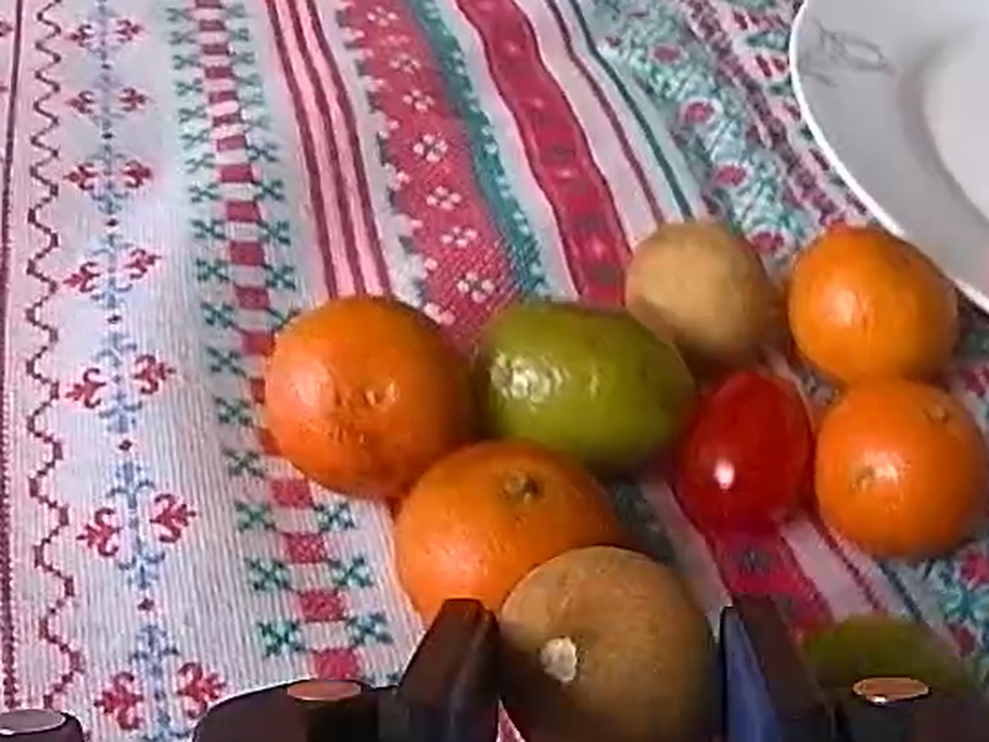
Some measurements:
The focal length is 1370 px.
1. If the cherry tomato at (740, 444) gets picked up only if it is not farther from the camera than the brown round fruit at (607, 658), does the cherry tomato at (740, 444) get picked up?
No
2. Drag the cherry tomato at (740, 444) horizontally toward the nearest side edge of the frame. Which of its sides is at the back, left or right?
Left
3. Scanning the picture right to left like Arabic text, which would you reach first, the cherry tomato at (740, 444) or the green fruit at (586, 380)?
The cherry tomato
